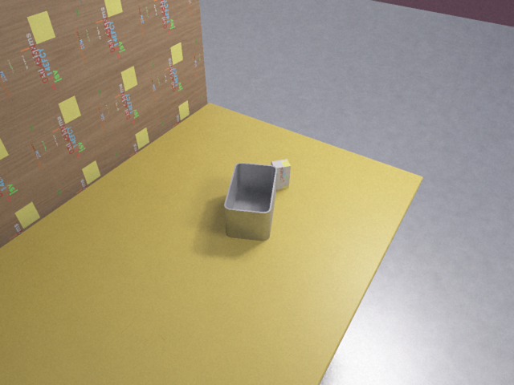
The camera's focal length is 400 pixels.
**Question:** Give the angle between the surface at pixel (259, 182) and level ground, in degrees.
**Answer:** About 90°

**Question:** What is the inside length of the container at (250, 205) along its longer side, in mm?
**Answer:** About 187mm

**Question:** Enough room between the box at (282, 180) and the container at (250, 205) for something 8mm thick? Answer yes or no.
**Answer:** Yes

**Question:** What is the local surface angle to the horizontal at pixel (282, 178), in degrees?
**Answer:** About 90°

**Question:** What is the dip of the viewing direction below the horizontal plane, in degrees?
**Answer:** About 42°

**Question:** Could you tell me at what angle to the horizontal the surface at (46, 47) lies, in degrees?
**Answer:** About 90°

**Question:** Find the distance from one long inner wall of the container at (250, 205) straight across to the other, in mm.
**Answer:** About 113mm

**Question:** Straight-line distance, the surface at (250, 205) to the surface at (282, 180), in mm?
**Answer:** About 125mm

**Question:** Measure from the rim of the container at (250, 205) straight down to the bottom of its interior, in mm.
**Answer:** About 102mm

